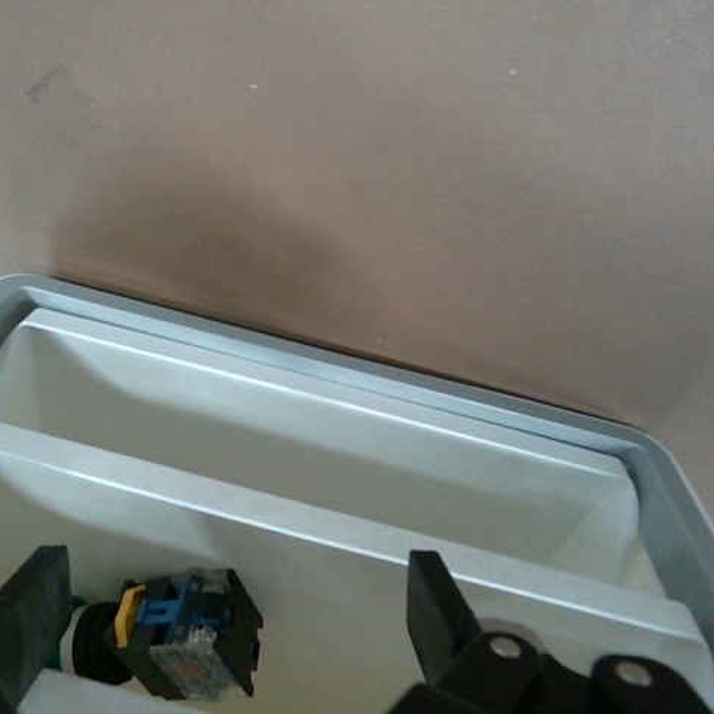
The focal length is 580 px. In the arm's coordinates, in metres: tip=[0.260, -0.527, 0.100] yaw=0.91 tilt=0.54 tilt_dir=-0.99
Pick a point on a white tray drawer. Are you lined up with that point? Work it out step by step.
White tray drawer: at (284, 522)
Going straight down, the gripper lands at: (249, 537)
Error right in the picture ≈ 0.010 m
Error up in the picture ≈ 0.008 m
Picture right, in the arm's axes = (cos(yaw), sin(yaw)) = (cos(0.91), sin(0.91)) = (0.614, 0.790)
Picture up, in the arm's axes = (-sin(yaw), cos(yaw)) = (-0.790, 0.614)
Move = error right × picture right + error up × picture up = 0.010 × (0.614, 0.790) + 0.008 × (-0.790, 0.614) = (0.000, 0.013) m
New position = tip + move = (0.260, -0.527) + (0.000, 0.013) = (0.260, -0.514) m
Distance to move = √(0.000² + 0.013²) = 0.013 m
Lined up (within 0.02 m)? 0.013 < 0.02, so yes
